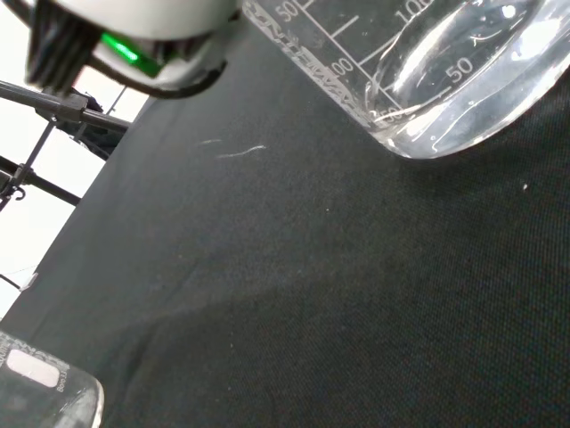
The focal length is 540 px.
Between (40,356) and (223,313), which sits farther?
(40,356)

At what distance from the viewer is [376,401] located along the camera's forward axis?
0.363ft

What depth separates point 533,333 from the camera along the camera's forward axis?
0.093m

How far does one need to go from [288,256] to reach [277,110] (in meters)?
0.122

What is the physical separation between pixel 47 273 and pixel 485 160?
0.490 metres

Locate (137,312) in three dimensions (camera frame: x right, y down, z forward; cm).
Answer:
(-7.1, 4.6, 25.8)

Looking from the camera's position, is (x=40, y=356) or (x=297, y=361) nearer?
(x=297, y=361)

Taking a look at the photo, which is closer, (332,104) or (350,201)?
(350,201)

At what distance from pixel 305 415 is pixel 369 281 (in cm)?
3.5

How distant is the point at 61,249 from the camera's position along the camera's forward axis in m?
0.559

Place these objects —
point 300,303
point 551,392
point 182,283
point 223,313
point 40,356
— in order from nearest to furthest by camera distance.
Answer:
point 551,392 < point 300,303 < point 223,313 < point 40,356 < point 182,283

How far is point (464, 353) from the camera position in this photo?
0.101m

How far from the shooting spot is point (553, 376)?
0.282 ft

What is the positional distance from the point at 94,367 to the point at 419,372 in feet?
0.636

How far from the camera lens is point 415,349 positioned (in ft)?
0.365

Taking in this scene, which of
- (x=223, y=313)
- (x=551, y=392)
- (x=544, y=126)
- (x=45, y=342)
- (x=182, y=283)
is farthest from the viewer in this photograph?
(x=45, y=342)

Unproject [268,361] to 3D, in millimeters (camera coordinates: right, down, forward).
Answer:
(-5, 40, 149)

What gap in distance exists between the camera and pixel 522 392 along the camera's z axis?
0.289ft

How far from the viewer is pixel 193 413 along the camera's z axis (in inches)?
6.43

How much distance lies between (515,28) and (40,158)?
0.844 metres

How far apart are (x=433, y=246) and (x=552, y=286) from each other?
3.3 cm

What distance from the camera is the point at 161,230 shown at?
311 millimetres

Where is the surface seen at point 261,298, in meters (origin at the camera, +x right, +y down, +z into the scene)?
(-0.008, 0.027, 0.173)
